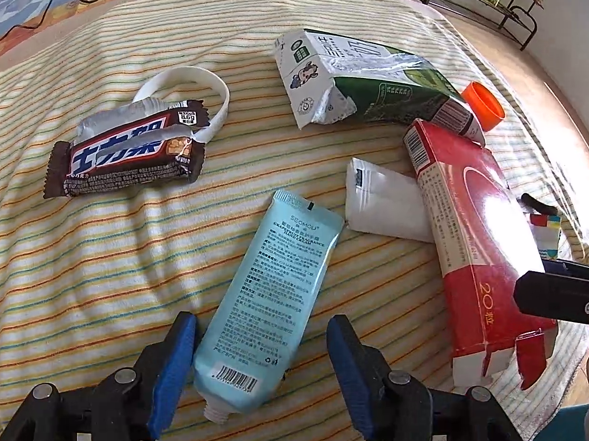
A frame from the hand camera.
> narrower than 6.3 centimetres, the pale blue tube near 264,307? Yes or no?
Yes
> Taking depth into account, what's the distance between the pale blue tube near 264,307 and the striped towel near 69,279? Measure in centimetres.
Approx. 9.2 centimetres
